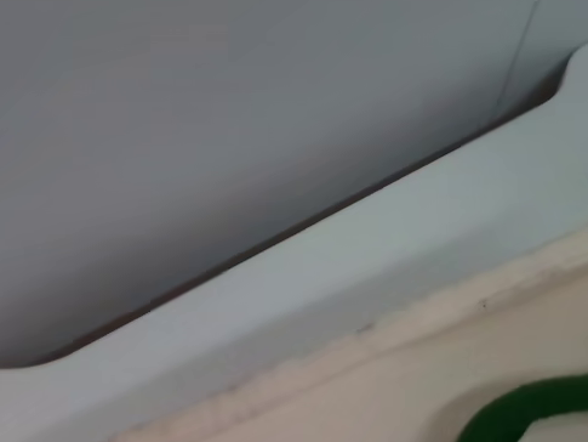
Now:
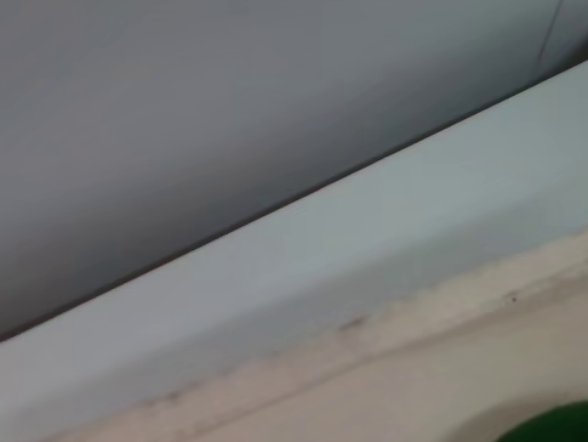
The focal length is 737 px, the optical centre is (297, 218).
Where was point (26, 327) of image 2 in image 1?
[77, 348]
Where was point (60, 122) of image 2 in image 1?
[118, 178]
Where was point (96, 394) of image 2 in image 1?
[150, 398]
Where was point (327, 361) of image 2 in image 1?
[346, 358]
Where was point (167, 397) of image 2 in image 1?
[226, 390]
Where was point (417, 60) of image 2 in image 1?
[398, 111]
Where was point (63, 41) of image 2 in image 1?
[126, 117]
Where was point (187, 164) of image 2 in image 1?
[213, 206]
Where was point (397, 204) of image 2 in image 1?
[386, 232]
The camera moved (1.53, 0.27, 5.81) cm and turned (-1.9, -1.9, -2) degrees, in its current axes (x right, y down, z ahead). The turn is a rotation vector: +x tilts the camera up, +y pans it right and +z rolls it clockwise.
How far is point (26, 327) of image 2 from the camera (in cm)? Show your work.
In image 1: (77, 348)
Lens distortion: small
Corrected for the turn = (77, 348) rotated by (1.9, 1.9, 2) degrees = (101, 315)
Disparity in x = 101 - 26 = 75 px
Pixels from centre = 101 - 297 = -196 px
Depth = (focal length * move right - pixels from centre * move ahead) / disparity = (737 * 1.53 - (-196) * 5.81) / 75 = (1127.61 - (-1138.76)) / 75 = 2266.37 / 75 = 30.2 cm
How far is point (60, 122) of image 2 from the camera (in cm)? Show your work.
In image 1: (118, 178)
Lens distortion: small
Corrected for the turn = (118, 178) rotated by (1.9, 1.9, 2) degrees = (145, 148)
Disparity in x = 145 - 60 = 85 px
Pixels from centre = 145 - 297 = -152 px
Depth = (focal length * move right - pixels from centre * move ahead) / disparity = (737 * 1.53 - (-152) * 5.81) / 85 = (1127.61 - (-883.12)) / 85 = 2010.73 / 85 = 23.7 cm
